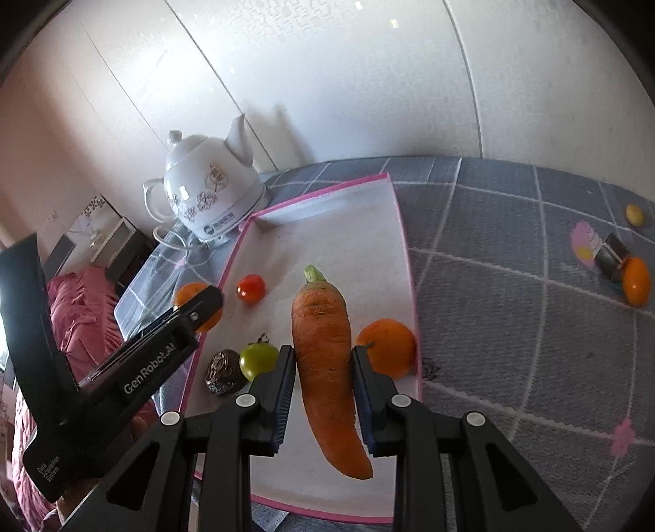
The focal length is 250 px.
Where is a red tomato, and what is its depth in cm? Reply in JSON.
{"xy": [251, 287], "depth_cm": 24.7}
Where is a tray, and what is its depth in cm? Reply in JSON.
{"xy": [328, 197], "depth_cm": 28.8}
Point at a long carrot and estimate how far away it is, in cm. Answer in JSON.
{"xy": [326, 360], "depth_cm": 10.8}
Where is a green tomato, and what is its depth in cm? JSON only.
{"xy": [258, 360], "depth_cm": 17.8}
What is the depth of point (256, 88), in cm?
32.4
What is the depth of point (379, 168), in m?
0.32
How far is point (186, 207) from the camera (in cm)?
32.6
